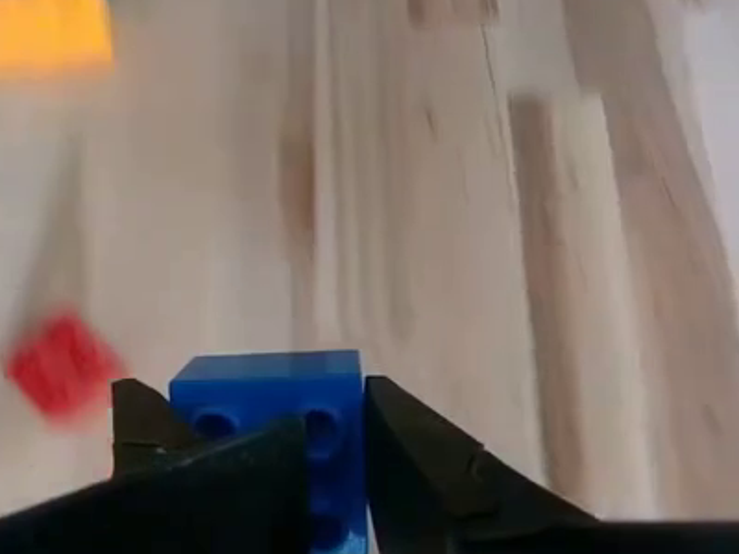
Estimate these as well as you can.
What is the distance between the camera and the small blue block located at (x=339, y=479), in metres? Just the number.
0.099
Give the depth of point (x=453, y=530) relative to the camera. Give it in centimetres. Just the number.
6.1
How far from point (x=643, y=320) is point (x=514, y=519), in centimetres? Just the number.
22.0
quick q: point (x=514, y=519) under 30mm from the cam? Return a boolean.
false
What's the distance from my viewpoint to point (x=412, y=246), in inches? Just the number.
10.2
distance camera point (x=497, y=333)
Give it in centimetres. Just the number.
25.1
